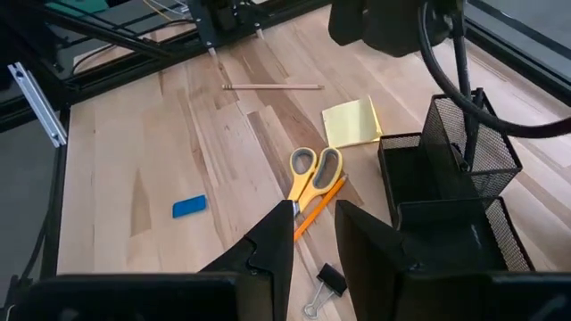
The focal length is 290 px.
the pale wooden pencil near (x=248, y=86) left or right of hand	Left.
gap fingertips the scissors	26.6 cm.
sideways offset of the orange pencil near (x=340, y=183) from fingertips	Right: 5.3 cm.
